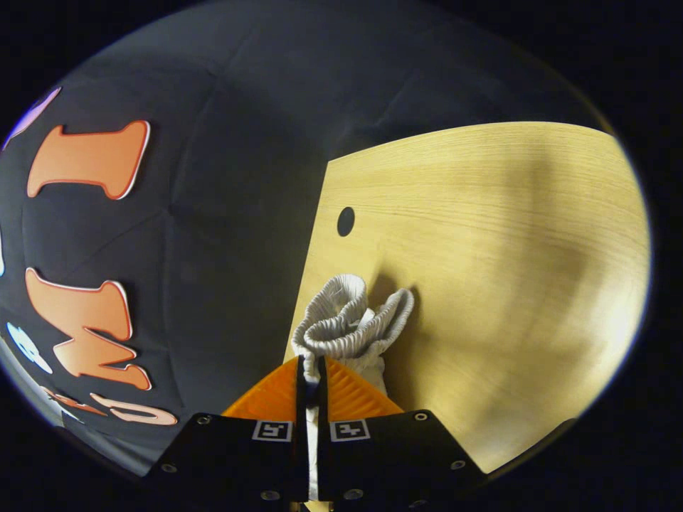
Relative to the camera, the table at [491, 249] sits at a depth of 15.9 centimetres.
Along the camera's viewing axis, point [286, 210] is 46.9 centimetres out.
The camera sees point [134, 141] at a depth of 22.1 centimetres.
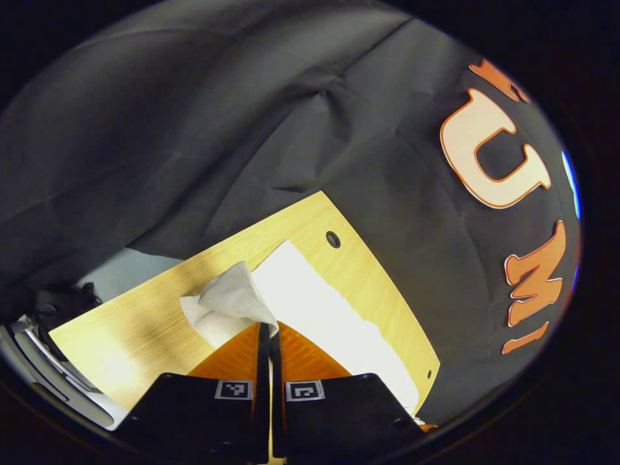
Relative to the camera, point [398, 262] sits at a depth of 66.4 centimetres.
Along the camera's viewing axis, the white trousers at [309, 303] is 37.9 centimetres out.
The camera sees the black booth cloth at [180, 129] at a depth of 32.5 centimetres.
